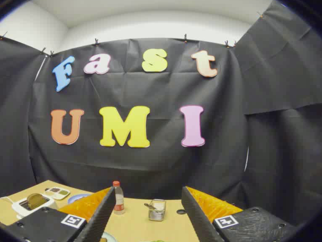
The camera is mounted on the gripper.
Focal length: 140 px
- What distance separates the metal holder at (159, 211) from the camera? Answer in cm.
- 48.5 cm or so.
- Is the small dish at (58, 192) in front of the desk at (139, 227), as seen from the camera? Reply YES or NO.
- NO
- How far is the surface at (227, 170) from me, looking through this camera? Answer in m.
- It's 0.824 m away.
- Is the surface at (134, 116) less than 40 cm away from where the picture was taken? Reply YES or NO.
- NO
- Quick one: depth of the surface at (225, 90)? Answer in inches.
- 35.3 in, roughly.
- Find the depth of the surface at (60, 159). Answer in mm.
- The depth is 814 mm.
